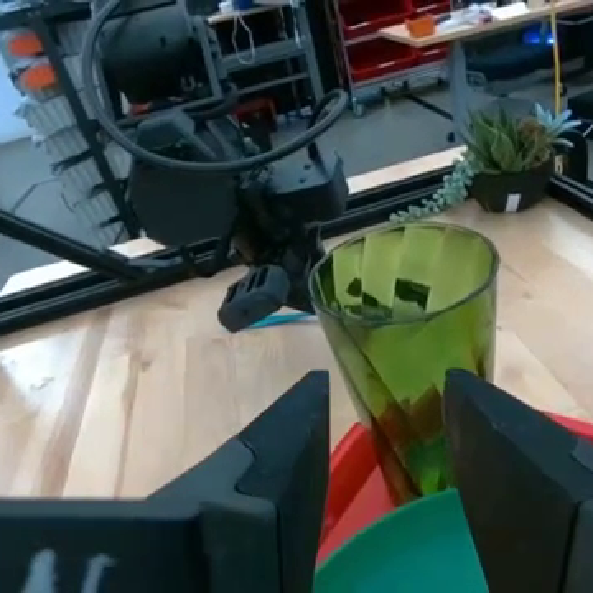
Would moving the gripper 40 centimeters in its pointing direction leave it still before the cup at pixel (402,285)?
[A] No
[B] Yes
A
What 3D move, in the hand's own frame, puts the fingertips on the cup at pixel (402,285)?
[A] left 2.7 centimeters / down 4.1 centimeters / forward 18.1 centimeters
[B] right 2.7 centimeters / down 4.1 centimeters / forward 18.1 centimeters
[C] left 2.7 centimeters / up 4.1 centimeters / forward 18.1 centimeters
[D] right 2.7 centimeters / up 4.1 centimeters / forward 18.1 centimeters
B
